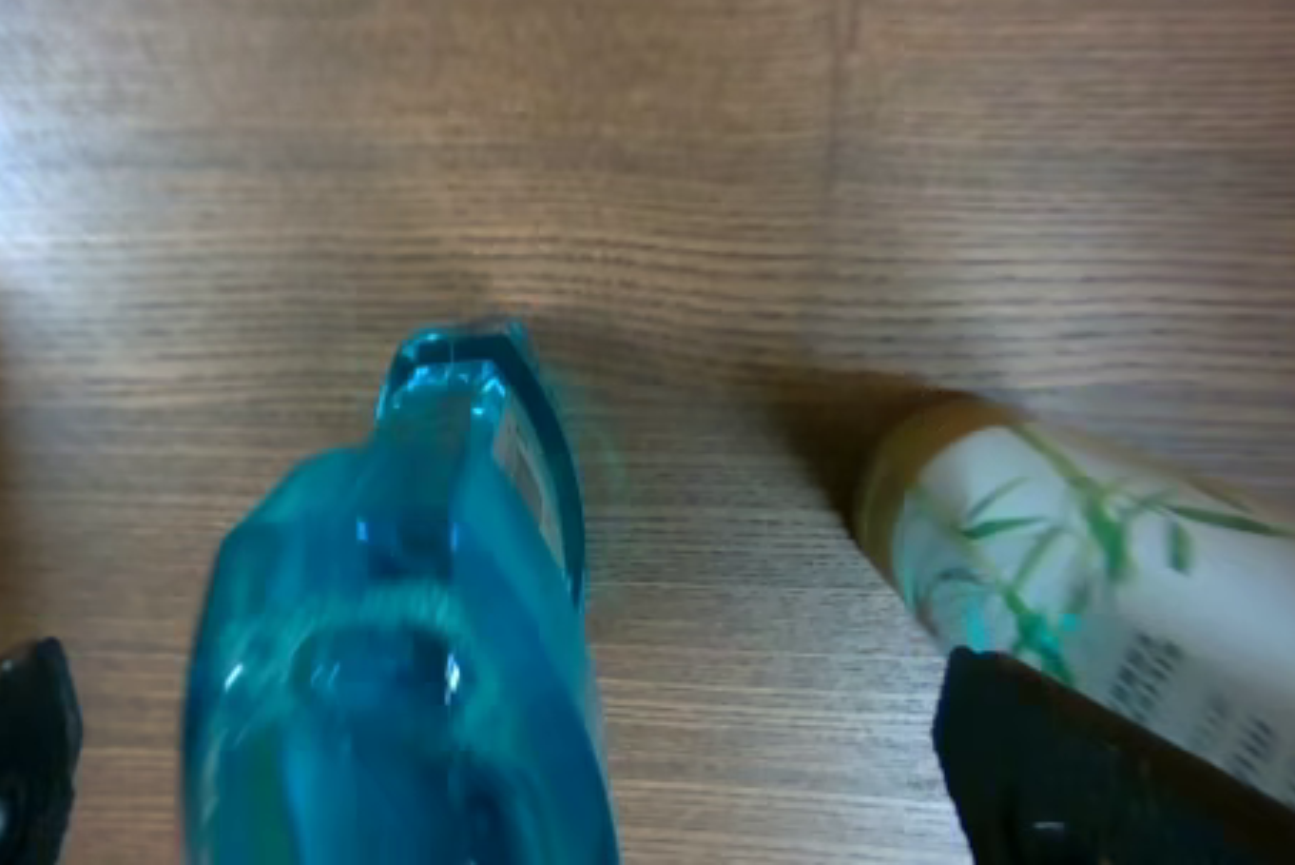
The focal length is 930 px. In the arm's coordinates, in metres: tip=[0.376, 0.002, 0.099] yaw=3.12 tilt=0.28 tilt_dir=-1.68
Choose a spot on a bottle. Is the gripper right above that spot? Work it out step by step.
Bottle: pixel (1233, 620)
Spot straight below the gripper: (520, 428)
Gap right in the image ≈ 0.083 m
Gap up in the image ≈ 0.001 m
Image right, in the arm's axes = (cos(yaw), sin(yaw)) = (cos(3.12), sin(3.12)) = (-1.000, 0.022)
Image up, in the arm's axes = (-sin(yaw), cos(yaw)) = (-0.022, -1.000)
Move = gap right × image right + gap up × image up = 0.083 × (-1.000, 0.022) + 0.001 × (-0.022, -1.000) = (-0.083, 0.001) m
Target = tip + move = (0.376, 0.002) + (-0.083, 0.001) = (0.293, 0.003) m
Length of the move = √((-0.083)² + 0.001²) = 0.083 m
Lined up (within 0.02 m)? 0.083 ≥ 0.02, so no
